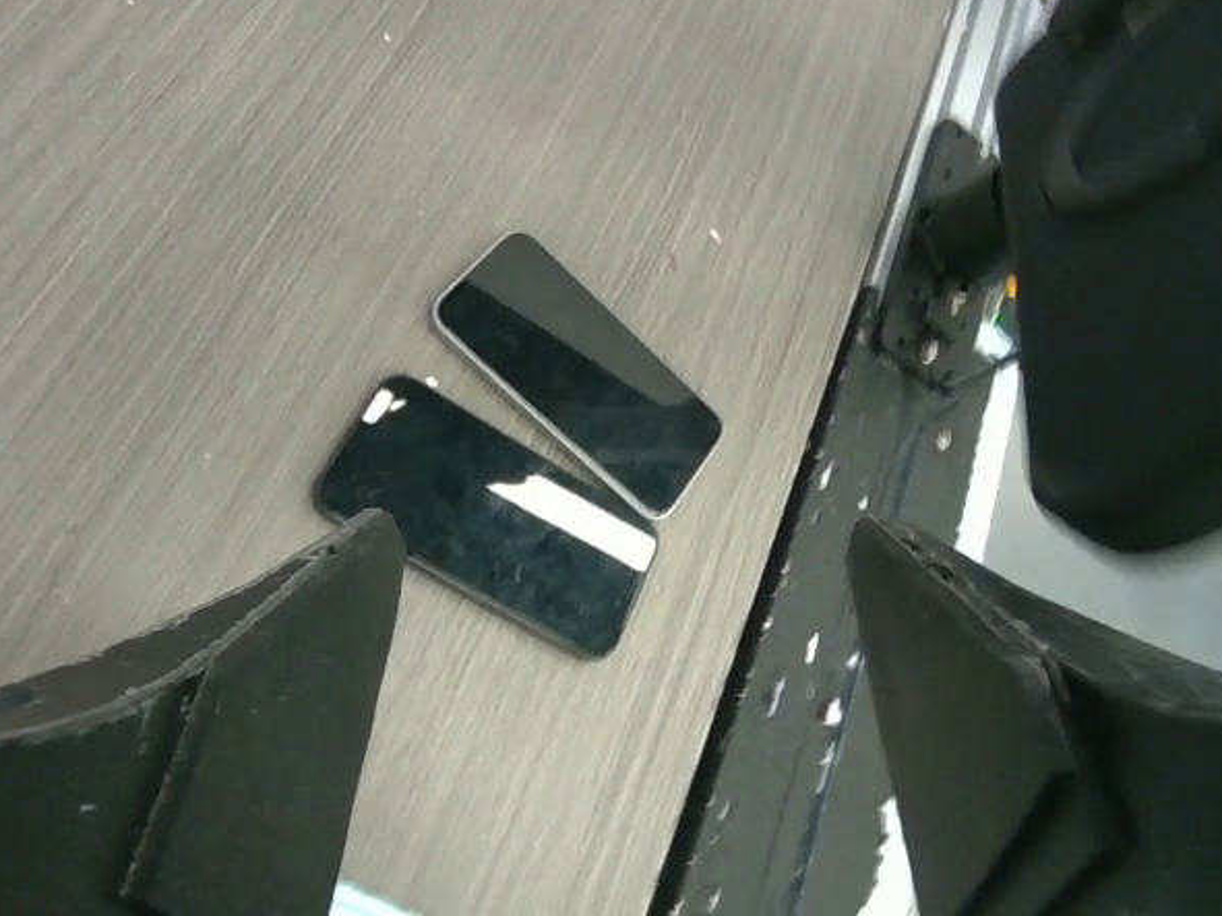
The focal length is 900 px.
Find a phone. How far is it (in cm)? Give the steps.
Position in the image: (520, 534)
Edge pixels: (349, 435), (633, 596)
Apparent size = √((633 − 349)² + (596 − 435)²) = 326 px
Actual size ≈ 14.4 cm
Depth = focal length × actual size / apparent size = 900 × 14.4 / 326 = 39.8 cm
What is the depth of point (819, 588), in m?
0.473
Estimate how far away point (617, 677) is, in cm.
40.8
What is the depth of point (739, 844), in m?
0.414
